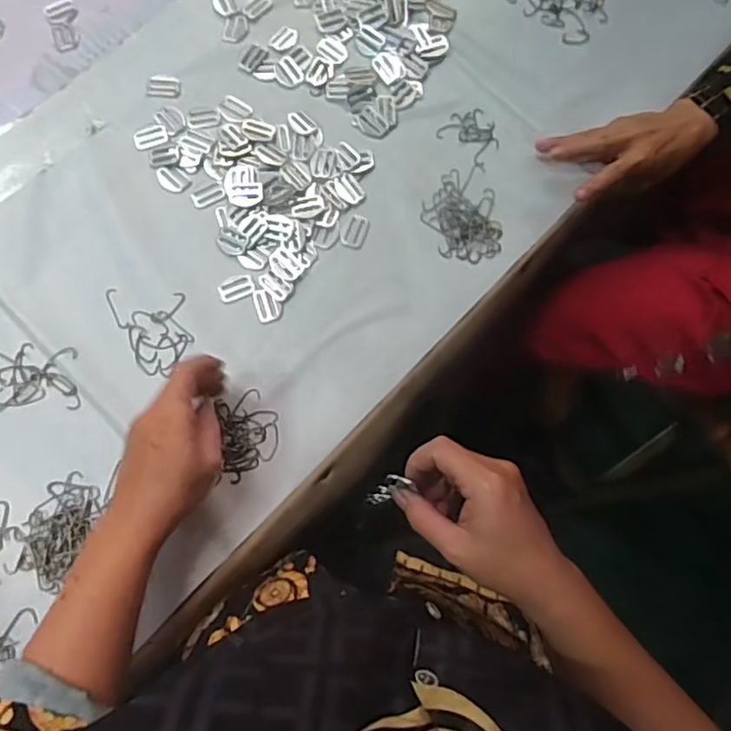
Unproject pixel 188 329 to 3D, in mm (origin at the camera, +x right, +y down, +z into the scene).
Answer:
(-160, -33, 538)

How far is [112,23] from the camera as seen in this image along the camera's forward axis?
0.618m

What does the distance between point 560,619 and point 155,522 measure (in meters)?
0.271

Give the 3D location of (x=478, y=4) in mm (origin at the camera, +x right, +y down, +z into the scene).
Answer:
(121, -386, 634)

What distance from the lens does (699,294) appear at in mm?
606

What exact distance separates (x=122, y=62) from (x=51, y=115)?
9.0 cm

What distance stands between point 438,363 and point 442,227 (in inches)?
5.19

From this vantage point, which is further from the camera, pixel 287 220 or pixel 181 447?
pixel 287 220

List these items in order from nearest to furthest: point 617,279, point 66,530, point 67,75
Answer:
point 66,530, point 67,75, point 617,279

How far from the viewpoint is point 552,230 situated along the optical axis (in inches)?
22.56

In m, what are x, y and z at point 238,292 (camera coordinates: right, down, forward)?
(-0.118, -0.068, 0.549)

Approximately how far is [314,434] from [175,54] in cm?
41.8

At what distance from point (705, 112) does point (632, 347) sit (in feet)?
0.805

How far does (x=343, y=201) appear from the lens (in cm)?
57.4

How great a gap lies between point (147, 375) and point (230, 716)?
1.063 feet

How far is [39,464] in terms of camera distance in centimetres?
50.4

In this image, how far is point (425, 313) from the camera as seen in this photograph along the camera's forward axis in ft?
1.805

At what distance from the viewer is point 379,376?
0.540 meters

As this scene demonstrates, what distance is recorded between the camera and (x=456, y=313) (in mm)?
550

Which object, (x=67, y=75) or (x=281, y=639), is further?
(x=67, y=75)

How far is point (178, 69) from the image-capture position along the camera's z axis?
23.81 inches

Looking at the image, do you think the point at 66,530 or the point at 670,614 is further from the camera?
the point at 670,614

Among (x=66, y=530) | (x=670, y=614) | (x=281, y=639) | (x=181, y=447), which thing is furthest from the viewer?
(x=670, y=614)
